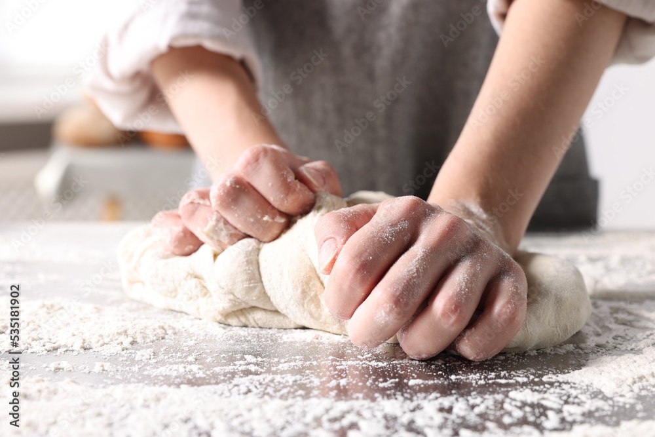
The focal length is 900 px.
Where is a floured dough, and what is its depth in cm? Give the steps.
Location: (302, 287)
Endpoints: (122, 267), (590, 306)
Size in pixels = sqrt((590 - 122)^2 + (306 - 267)^2) = 470 px
True size ≈ 23.0 cm
Distance from the camera = focal length * true size / size in pixels = 900 * 23.0 / 470 = 44.0 cm
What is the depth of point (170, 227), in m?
0.470
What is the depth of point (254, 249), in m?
0.444
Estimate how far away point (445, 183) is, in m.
0.453
